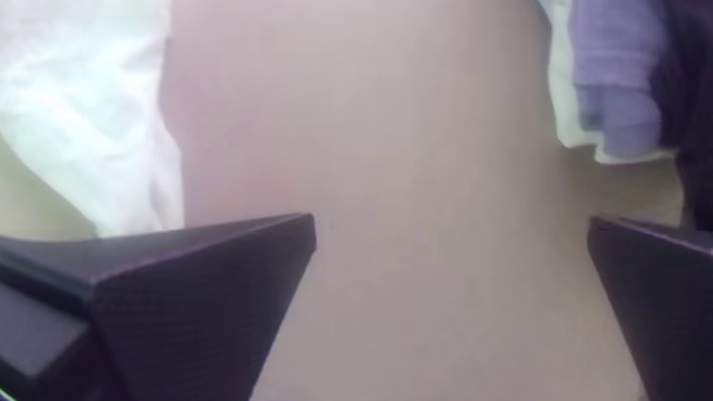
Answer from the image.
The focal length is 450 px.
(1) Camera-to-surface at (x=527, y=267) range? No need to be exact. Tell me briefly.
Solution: Maybe 29 cm.
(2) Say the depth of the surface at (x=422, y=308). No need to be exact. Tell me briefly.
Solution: It's 27 cm away.
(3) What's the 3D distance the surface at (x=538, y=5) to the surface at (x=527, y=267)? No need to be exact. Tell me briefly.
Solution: Just about 21 cm.
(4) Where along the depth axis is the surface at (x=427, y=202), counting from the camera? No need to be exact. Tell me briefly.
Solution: The depth is 28 cm.
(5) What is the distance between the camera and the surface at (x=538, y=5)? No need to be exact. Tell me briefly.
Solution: It's roughly 31 cm from the lens.
